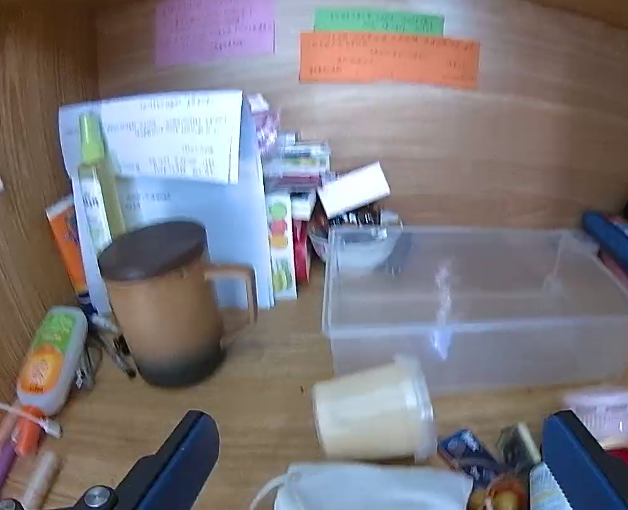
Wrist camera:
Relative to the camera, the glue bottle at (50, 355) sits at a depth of 0.28 m.
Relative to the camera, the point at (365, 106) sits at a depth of 0.43 m.
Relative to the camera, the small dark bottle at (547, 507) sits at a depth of 0.14 m.
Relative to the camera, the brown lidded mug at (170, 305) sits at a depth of 0.26 m.
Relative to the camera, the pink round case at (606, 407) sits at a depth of 0.17 m.
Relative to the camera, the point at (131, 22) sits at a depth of 0.38 m.
